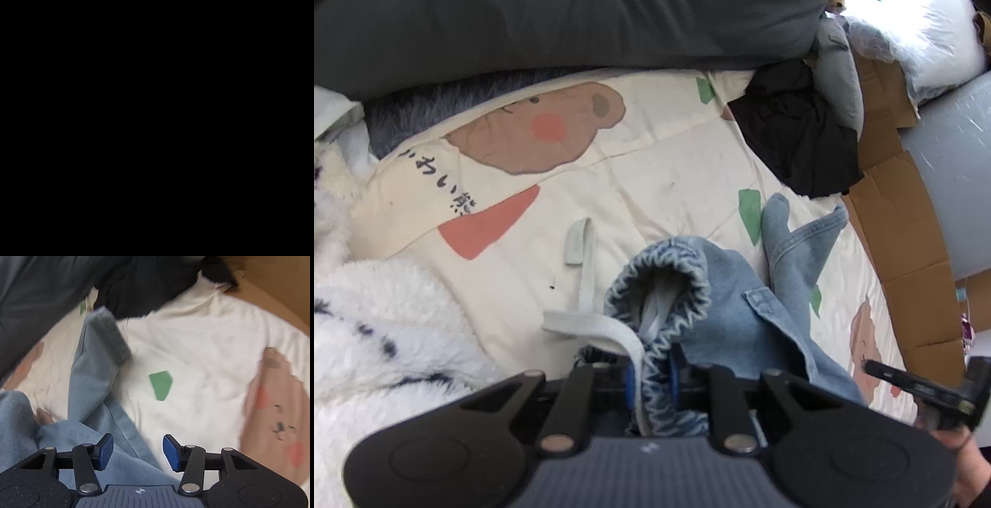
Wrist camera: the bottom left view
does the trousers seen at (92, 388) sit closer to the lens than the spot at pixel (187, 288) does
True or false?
true
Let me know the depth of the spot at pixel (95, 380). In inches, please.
10.1 inches or so.
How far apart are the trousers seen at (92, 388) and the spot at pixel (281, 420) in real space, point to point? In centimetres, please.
Estimated: 29.5 centimetres.
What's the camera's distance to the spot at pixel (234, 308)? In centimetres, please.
Roughly 31.2 centimetres.
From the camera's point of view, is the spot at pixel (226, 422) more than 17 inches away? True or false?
false
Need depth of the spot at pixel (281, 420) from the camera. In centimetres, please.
That's 20.2 centimetres.
